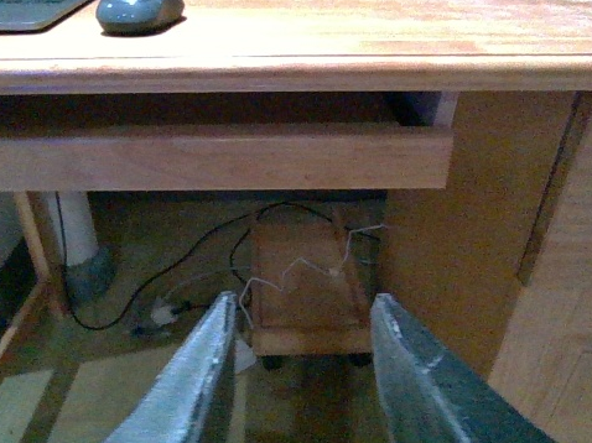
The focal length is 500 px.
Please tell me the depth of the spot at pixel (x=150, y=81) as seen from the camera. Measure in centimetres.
33.4
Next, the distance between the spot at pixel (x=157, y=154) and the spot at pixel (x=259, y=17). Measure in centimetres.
18.9
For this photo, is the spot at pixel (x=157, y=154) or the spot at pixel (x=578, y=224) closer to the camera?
spot at pixel (x=157, y=154)
